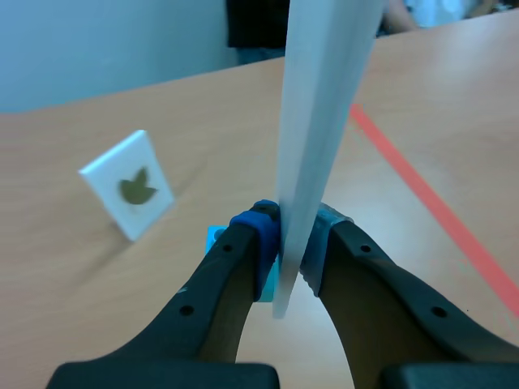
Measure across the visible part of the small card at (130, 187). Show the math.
True size ≈ 6.2 cm
Edges: (104, 207), (160, 167)
Size in pixels = √((160 − 104)² + (207 − 167)²) = 69 px
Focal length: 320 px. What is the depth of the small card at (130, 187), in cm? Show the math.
Distance from the camera = focal length × true size ÷ size in pixels = 320 × 6.2 ÷ 69 = 28.8 cm
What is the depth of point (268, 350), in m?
0.243
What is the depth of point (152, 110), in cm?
45.1
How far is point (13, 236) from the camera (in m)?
0.332
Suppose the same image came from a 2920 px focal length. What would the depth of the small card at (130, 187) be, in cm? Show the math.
Distance from the camera = focal length × true size ÷ size in pixels = 2920 × 6.2 ÷ 69 = 262.4 cm
